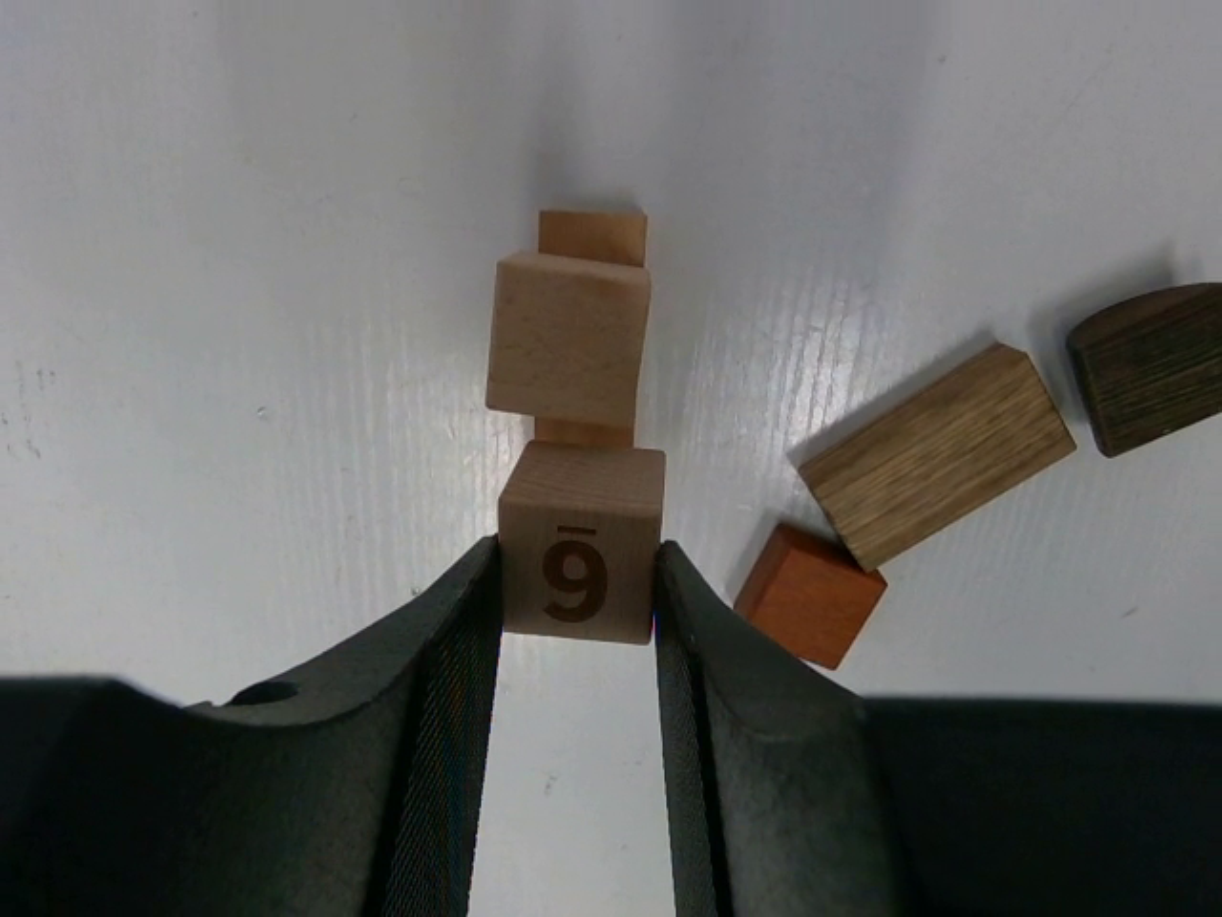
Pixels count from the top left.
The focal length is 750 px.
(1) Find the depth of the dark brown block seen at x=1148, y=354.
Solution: 16.8cm, roughly.
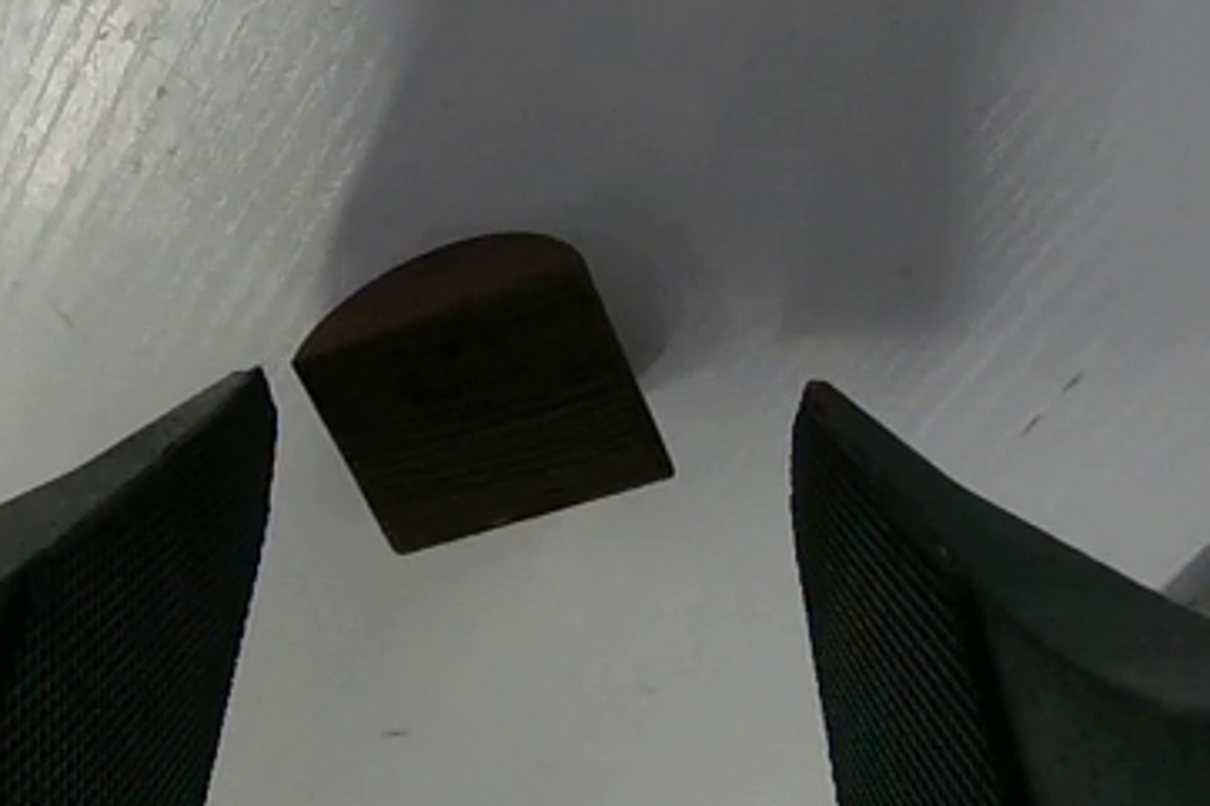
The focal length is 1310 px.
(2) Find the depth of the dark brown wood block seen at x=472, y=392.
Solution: 14.6cm, roughly.
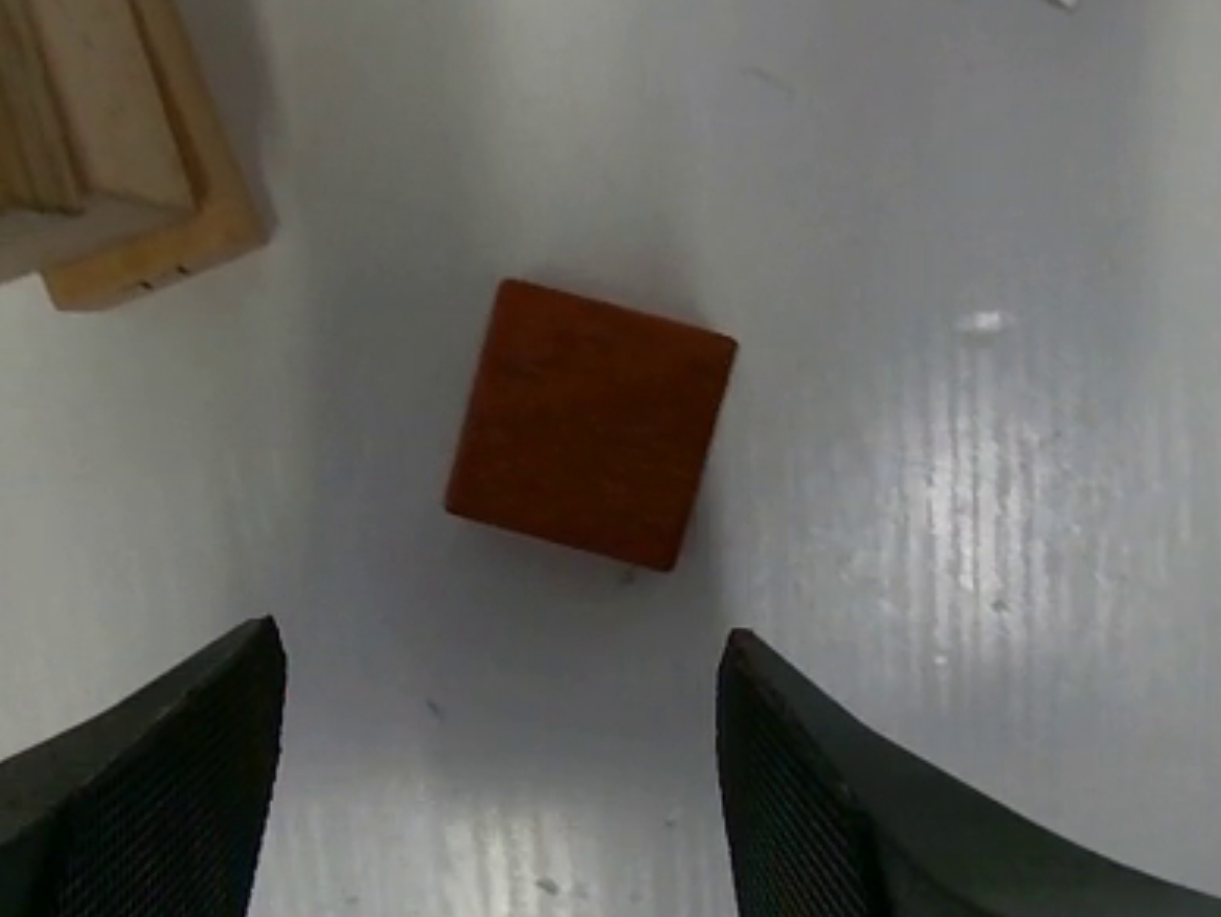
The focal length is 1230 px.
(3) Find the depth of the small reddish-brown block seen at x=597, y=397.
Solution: 14.8cm, roughly.
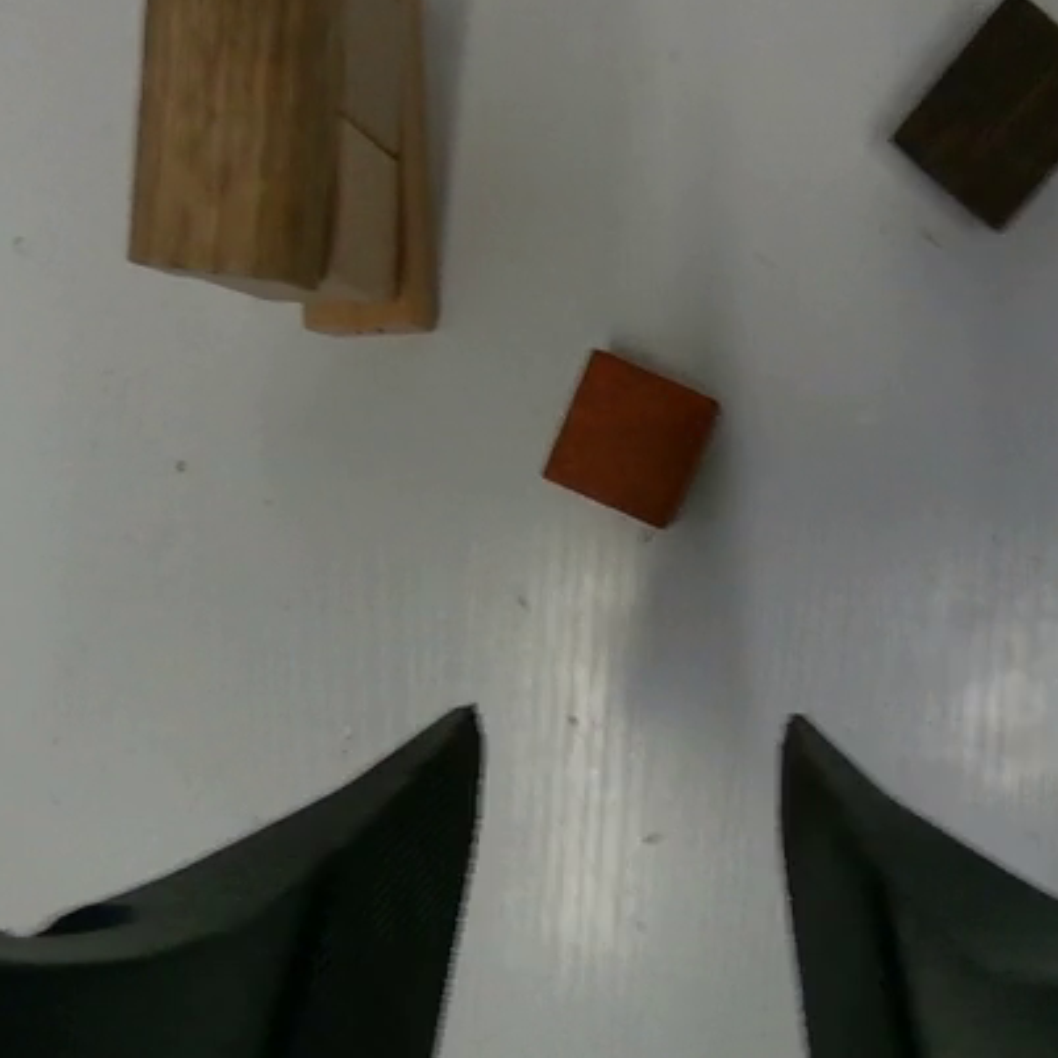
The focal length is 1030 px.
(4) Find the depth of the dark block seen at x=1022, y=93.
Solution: 19.6cm, roughly.
